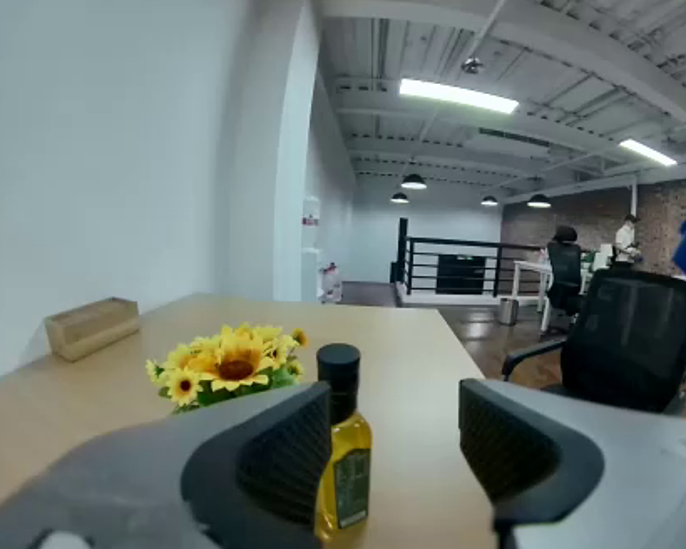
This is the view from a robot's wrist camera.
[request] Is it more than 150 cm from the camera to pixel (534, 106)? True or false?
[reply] True.
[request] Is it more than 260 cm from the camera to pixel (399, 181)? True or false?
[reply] True.
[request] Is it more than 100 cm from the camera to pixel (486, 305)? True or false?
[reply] True.
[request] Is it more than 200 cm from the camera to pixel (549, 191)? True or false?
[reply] True.
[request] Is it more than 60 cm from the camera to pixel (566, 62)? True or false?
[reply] True.
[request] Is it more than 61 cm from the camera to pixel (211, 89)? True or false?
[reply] True.
